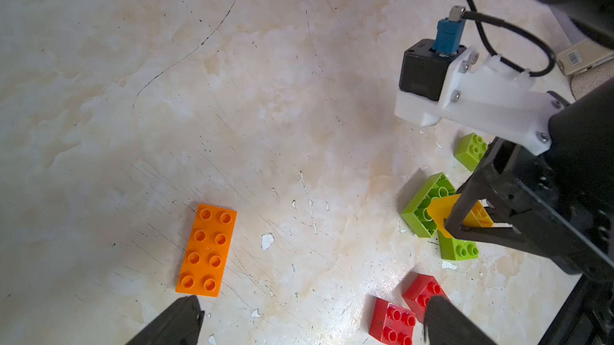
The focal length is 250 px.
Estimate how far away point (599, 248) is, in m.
0.120
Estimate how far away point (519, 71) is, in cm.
14.8
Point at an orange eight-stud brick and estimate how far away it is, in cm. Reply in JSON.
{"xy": [207, 249], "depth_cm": 20.2}
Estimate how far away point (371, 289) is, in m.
0.248
